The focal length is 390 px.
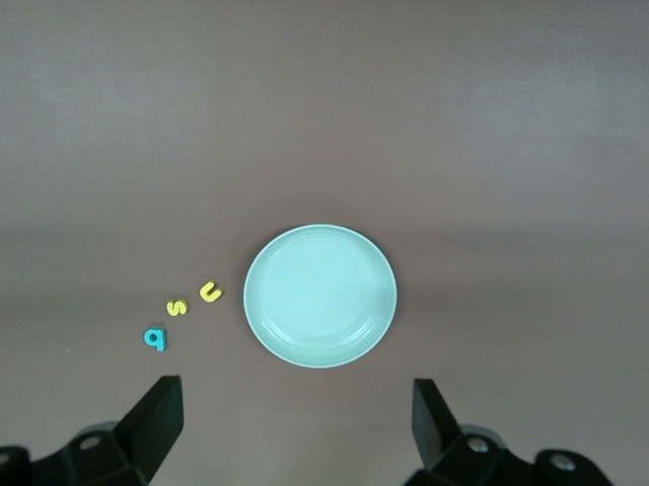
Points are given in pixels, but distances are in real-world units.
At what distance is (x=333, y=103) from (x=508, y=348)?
0.418m

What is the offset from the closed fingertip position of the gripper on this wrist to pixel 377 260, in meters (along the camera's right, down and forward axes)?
(0.076, -0.039, 0.345)

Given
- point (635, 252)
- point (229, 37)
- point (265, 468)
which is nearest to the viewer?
point (229, 37)

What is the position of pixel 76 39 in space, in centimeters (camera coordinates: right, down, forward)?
(-28.8, -23.6, 44.7)

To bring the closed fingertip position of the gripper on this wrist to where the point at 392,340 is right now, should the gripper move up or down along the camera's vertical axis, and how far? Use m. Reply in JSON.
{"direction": "down", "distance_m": 0.075}

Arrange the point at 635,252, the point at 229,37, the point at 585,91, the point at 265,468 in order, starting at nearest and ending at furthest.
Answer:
1. the point at 229,37
2. the point at 585,91
3. the point at 635,252
4. the point at 265,468

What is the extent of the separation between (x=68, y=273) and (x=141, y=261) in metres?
0.098

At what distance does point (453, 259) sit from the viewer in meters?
0.527

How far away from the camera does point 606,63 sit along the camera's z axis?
0.478 metres

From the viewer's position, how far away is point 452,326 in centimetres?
54.9

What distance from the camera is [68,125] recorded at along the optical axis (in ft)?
1.536

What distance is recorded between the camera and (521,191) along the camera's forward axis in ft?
1.672

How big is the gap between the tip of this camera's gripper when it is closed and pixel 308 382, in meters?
0.421

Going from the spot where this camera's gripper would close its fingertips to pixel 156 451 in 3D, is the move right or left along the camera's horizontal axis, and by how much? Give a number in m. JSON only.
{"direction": "left", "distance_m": 0.045}

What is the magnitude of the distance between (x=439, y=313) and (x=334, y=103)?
313mm

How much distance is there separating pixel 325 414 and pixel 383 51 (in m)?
0.498

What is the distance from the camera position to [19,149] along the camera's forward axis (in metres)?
0.472

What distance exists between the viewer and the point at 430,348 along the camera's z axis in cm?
55.6

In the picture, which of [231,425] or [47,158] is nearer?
[47,158]

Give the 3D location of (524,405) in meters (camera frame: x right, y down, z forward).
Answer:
(0.296, 0.241, 0.582)

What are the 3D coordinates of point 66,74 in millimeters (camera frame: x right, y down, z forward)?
(-305, -200, 455)

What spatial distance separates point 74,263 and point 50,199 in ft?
0.281

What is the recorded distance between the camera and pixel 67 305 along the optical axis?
521 mm

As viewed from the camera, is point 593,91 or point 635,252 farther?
point 635,252

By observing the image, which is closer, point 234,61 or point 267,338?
point 234,61

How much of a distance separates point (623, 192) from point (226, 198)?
1.707 ft

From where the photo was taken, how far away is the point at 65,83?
0.457 m
